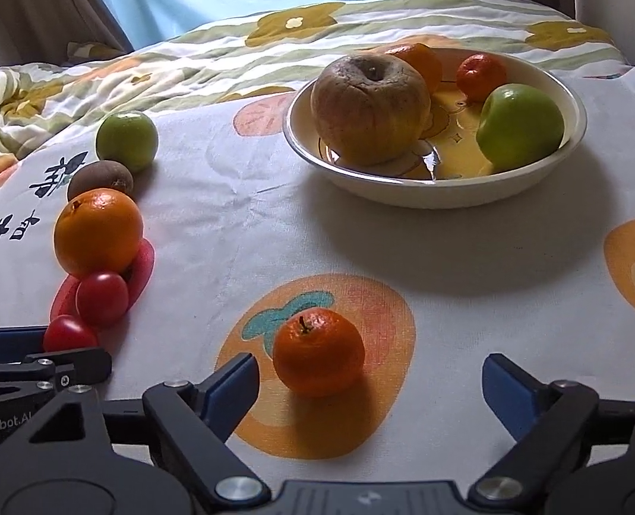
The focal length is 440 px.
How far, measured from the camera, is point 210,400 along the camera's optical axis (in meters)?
0.10

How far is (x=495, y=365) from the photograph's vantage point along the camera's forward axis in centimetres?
11.9

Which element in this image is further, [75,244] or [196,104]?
[196,104]

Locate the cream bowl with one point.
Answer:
[563, 92]

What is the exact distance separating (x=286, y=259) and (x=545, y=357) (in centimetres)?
14.2

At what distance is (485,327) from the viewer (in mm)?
187

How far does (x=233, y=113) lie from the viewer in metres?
0.39

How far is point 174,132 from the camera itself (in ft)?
1.28

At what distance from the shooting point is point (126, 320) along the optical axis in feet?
0.77

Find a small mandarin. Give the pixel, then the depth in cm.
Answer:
(319, 350), 16.6 cm

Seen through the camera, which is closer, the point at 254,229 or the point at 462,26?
the point at 254,229

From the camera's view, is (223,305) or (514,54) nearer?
(223,305)

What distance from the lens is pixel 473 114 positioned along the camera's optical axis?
30.1 centimetres

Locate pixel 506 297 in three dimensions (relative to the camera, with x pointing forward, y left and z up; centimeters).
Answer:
(19.5, -8.9, -1.9)

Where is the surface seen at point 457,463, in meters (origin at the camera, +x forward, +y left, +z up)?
(0.149, -0.051, -0.078)

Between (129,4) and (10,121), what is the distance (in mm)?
790

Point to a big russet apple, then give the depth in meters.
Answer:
[370,110], 0.233 meters

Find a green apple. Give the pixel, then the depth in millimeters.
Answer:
[520,126], 220 millimeters

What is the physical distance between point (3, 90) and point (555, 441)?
1.45m

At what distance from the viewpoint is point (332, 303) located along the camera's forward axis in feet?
0.71

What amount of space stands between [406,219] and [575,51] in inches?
31.04
